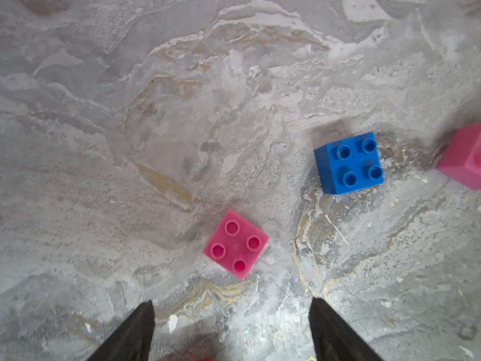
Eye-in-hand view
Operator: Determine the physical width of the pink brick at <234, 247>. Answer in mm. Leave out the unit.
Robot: 31
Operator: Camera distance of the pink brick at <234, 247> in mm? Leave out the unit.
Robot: 132
